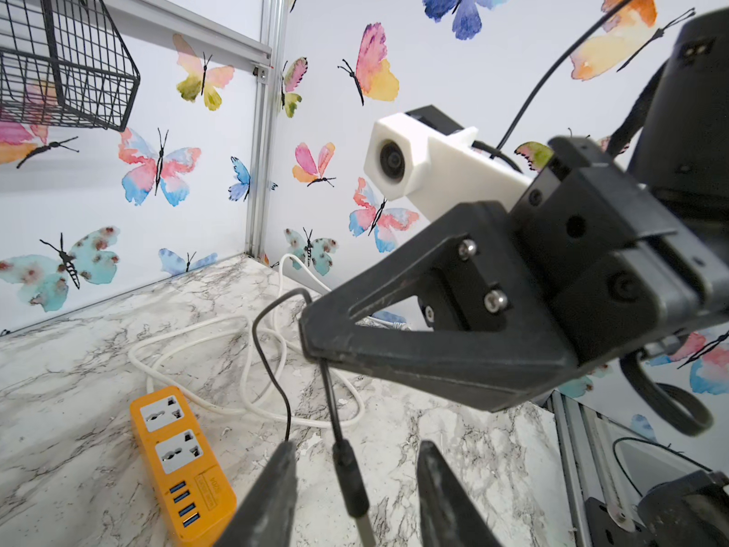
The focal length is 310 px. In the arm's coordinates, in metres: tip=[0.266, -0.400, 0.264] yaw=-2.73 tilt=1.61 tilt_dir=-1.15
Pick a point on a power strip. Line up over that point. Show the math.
Power strip: pixel (193, 491)
Where the gripper would land: (351, 452)
Offset right in the picture ~ -0.091 m
Offset up in the picture ~ 0.111 m (measured in the arm's xy plane; from this camera angle, the point appears below the landing spot)
Picture right, in the arm's axes = (cos(yaw), sin(yaw)) = (cos(-2.73), sin(-2.73)) = (-0.916, -0.400)
Picture up, in the arm's axes = (-sin(yaw), cos(yaw)) = (0.400, -0.916)
Move = offset right * picture right + offset up * picture up = -0.091 * (-0.916, -0.400) + 0.111 * (0.400, -0.916) = (0.128, -0.065) m
Target = tip + move = (0.266, -0.400) + (0.128, -0.065) = (0.394, -0.465) m
Distance to move = sqrt(0.128**2 + (-0.065)**2) = 0.144 m
Lined up already (within 0.02 m)? 0.144 >= 0.02, so no
